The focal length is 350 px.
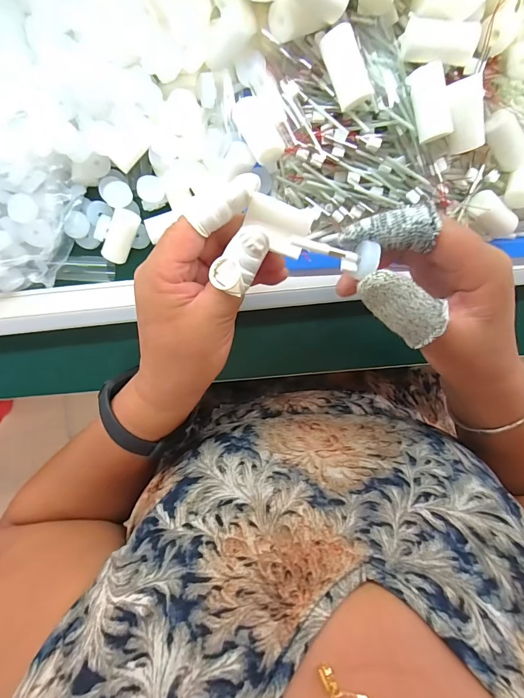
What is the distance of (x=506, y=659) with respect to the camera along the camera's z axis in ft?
0.54

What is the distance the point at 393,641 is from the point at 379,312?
16.0 cm

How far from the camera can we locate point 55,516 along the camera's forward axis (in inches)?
11.16

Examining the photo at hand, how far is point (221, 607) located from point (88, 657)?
64 millimetres

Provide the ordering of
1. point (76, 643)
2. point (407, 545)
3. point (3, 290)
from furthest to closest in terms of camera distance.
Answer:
point (3, 290)
point (407, 545)
point (76, 643)

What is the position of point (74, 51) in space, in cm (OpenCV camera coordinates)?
(-12.7, -20.1, 23.9)

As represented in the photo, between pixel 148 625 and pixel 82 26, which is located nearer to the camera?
pixel 148 625

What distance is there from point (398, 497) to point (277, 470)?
0.262 feet

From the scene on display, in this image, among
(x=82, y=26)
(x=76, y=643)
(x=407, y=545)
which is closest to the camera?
(x=76, y=643)

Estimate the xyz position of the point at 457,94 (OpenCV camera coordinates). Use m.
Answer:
(0.123, -0.160, 0.222)

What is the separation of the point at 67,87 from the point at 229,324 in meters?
0.20

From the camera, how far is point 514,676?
159 mm

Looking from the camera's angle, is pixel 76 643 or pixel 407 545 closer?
pixel 76 643

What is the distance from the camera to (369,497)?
0.23 metres

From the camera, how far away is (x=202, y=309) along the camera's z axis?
211 mm

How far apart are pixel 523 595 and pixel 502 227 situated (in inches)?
9.76

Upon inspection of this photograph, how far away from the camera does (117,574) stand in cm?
20.2

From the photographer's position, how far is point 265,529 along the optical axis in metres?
0.21

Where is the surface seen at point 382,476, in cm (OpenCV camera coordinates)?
(8.2, 8.7, 24.0)

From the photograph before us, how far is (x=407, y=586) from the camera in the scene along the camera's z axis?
18.7 centimetres

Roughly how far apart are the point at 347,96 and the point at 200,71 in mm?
103

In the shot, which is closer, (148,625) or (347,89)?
(148,625)

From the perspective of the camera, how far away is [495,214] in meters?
0.27
